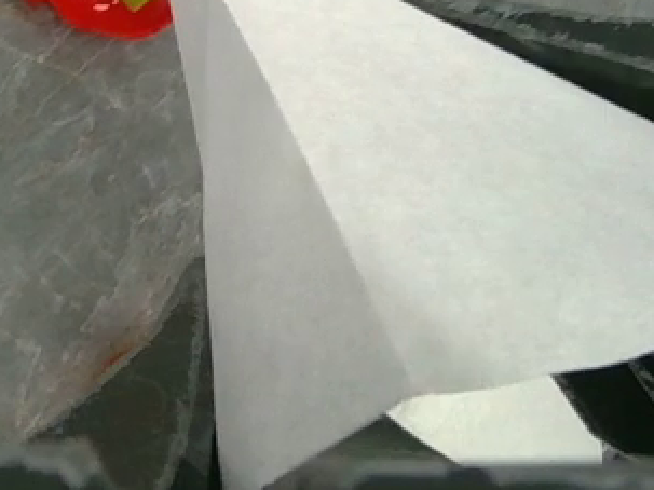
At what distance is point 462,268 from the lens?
0.292 ft

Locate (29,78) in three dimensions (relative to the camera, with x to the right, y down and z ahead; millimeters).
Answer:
(-147, -82, 443)

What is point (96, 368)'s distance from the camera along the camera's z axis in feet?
1.444

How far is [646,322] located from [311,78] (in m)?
0.044

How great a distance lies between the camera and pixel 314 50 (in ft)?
0.361

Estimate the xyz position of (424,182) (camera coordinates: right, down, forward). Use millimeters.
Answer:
(10, -7, 97)

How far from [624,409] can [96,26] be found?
14.83 inches

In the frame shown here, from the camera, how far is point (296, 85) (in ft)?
0.345

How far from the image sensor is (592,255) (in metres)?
0.093

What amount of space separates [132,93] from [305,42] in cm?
37.7

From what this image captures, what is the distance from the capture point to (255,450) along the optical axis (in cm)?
8.1

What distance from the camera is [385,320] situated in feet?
0.277

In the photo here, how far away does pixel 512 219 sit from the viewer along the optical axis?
9.5 centimetres

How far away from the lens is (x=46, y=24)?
451 mm

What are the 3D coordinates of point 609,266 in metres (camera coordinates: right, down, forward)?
(0.027, 0.002, 0.092)

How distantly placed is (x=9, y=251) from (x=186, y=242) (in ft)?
0.300

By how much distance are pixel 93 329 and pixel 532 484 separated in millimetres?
425
